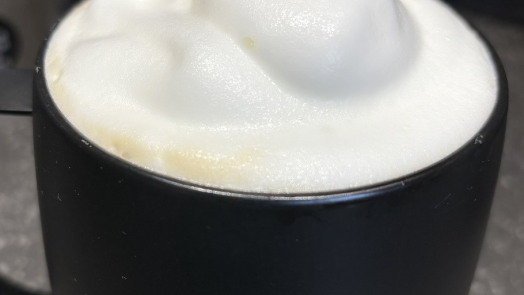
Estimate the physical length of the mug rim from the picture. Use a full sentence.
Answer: Along its longest axis, the mug rim measures 0.078m.
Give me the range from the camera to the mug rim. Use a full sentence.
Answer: In this image, the depth of the mug rim is roughly 0.185m.
